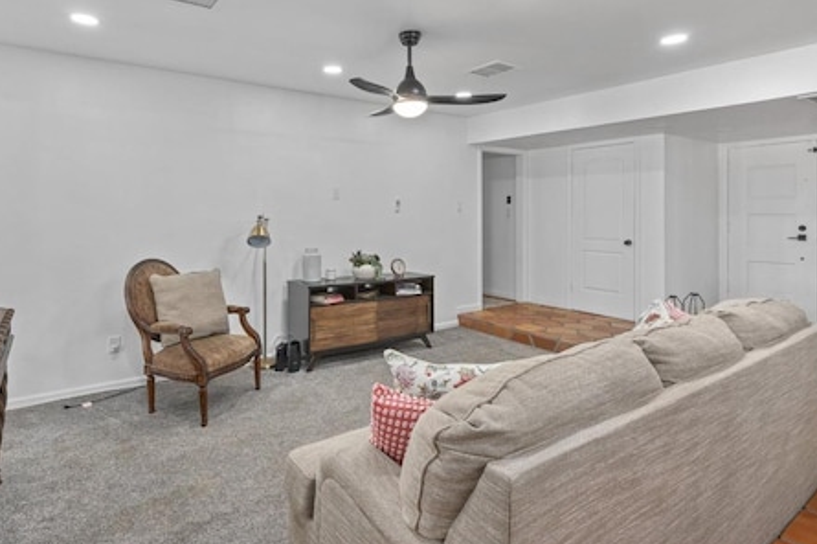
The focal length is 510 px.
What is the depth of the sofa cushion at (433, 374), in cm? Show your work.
Edge pixels: (382, 352), (496, 367)
Physical size: about 36.3 cm
Size in the image = sqrt((496 - 382)^2 + (367 - 352)^2) = 115 px
Distance = focal length * physical size / size in the image = 510 * 36.3 / 115 = 161.0 cm
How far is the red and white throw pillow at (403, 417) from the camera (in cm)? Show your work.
Edge pixels: (427, 398), (394, 461)
Physical size: about 21.2 cm
Size in the image = sqrt((427 - 394)^2 + (461 - 398)^2) = 71 px
Distance = focal length * physical size / size in the image = 510 * 21.2 / 71 = 152.3 cm
